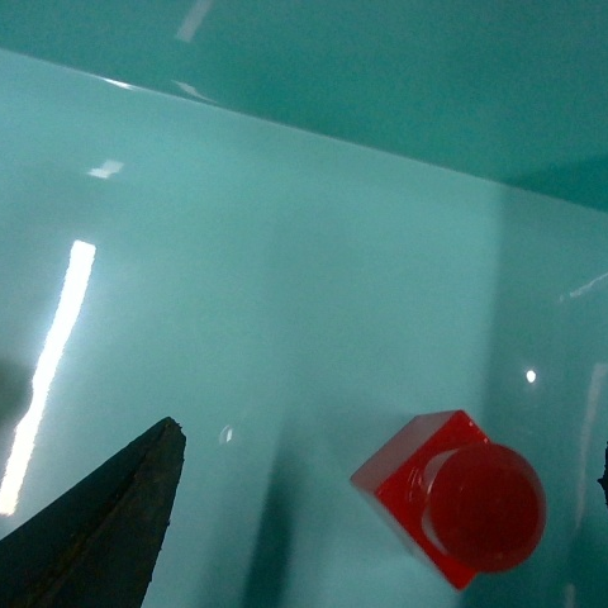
* **the red block at <459, 500> depth from viewpoint:** 10 centimeters.
* **the red block at <459, 500> horizontal side vs hand:** Right.
